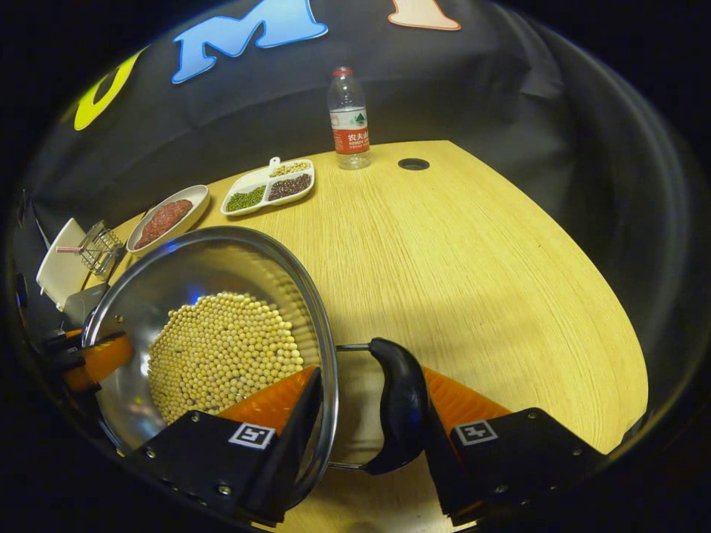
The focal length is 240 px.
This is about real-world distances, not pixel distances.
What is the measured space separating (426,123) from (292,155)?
31.5cm

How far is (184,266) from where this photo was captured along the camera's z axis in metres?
0.201

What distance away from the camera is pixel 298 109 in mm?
379

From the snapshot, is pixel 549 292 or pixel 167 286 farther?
pixel 167 286

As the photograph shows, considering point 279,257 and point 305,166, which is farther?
point 305,166

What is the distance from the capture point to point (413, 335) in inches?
6.62

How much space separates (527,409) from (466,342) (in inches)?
3.76

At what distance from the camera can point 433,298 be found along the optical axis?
0.188 meters

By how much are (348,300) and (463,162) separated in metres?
0.365

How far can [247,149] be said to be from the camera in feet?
1.411

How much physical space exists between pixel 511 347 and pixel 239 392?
0.216 meters

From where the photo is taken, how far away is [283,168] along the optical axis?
0.400 metres

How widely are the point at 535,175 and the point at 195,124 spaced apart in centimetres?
83.4

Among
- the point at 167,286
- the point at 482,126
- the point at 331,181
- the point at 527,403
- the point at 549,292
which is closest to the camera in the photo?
the point at 527,403

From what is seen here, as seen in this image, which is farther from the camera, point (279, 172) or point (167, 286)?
point (279, 172)

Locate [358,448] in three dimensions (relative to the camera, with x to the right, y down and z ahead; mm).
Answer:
(1, 134, 111)

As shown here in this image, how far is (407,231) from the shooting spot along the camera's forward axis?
0.821 feet

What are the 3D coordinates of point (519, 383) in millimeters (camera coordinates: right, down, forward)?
(120, 96, 122)

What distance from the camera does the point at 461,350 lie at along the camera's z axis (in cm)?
15.2

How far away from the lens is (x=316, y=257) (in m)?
0.242

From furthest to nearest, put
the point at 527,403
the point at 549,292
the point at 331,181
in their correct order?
the point at 331,181 → the point at 549,292 → the point at 527,403

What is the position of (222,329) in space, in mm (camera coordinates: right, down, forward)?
(-125, 65, 190)

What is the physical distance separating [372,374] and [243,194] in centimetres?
37.3
